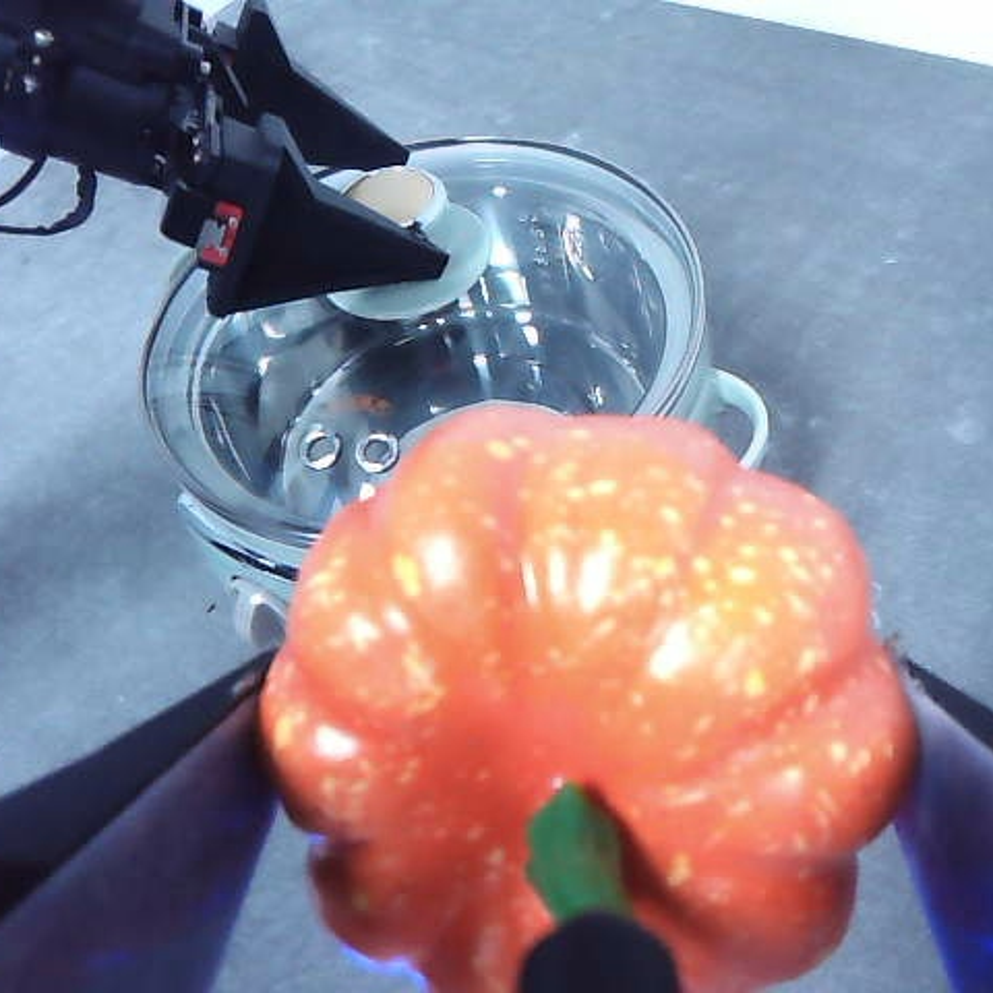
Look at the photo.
> Ranking the objects by how close they appear to the image's bottom edge, closest first, does the lid at (528,313) rank above the green stem at (572,853)?
A: no B: yes
A
> If an editor dragged the two together until they overlapped, respecting occlusion by depth, which of the green stem at (572,853) or the lid at (528,313) would get covered?
A: the green stem B: the lid
B
